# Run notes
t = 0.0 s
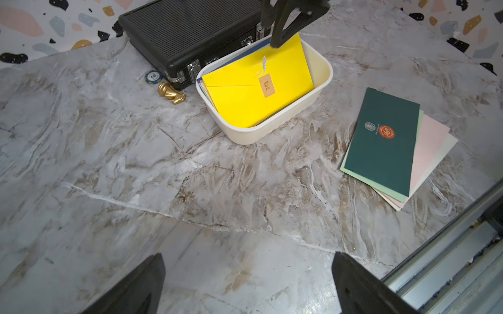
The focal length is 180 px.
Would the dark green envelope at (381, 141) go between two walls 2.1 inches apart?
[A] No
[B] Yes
[A]
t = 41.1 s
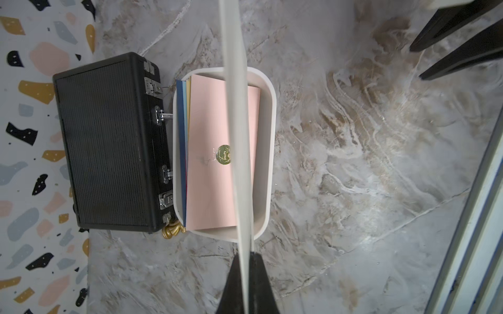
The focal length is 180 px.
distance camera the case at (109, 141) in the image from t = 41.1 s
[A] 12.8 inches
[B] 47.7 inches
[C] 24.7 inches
[A]
